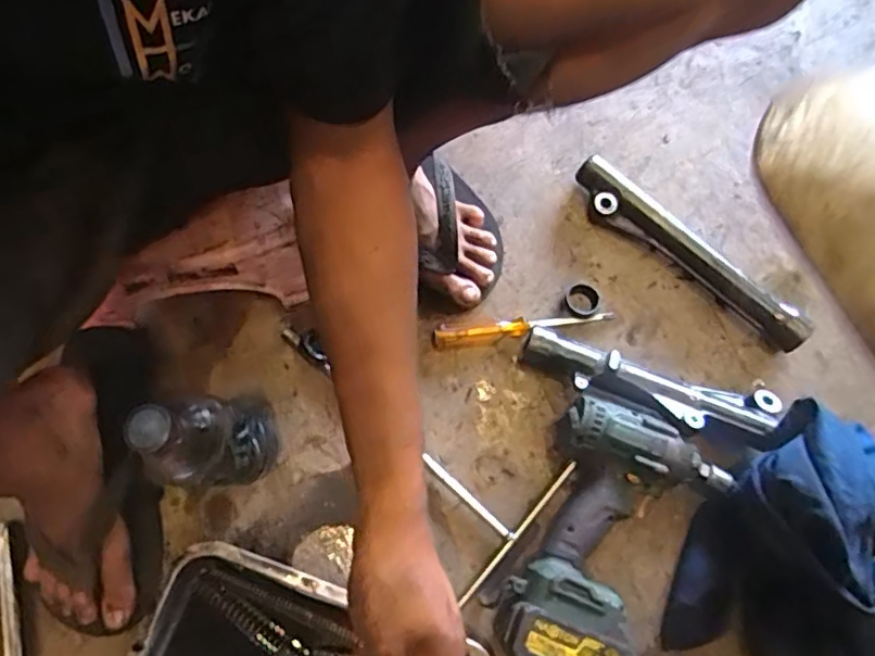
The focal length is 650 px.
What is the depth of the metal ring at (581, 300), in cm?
67.2
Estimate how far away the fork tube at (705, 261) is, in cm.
68.3
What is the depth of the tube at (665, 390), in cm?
63.9
